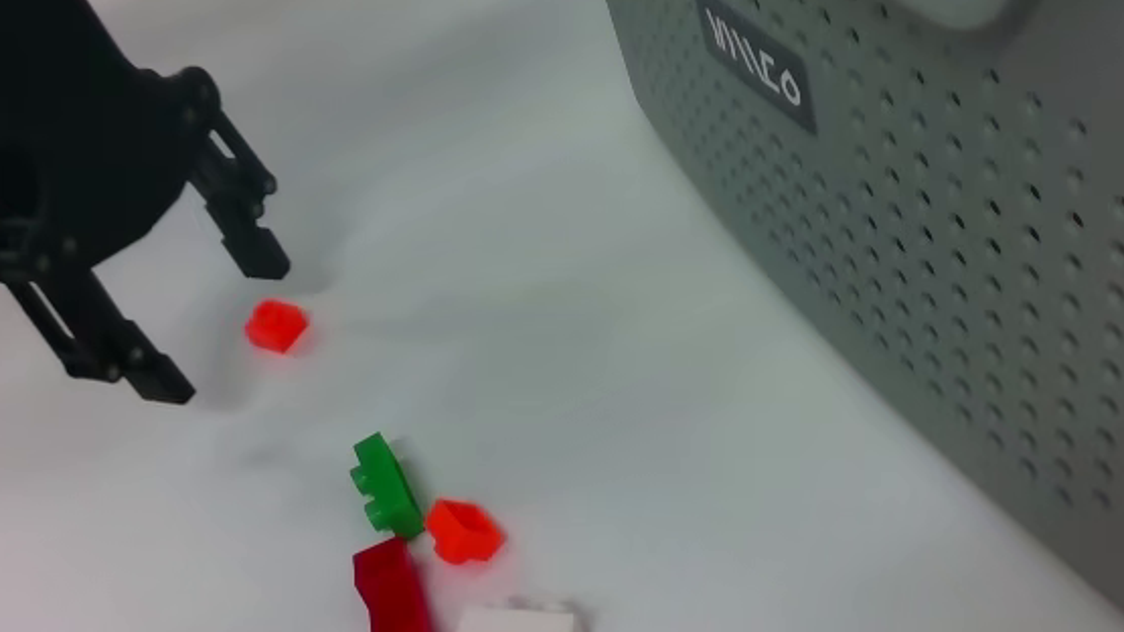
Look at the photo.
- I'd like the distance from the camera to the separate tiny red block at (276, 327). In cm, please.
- Estimated at 42.4 cm.
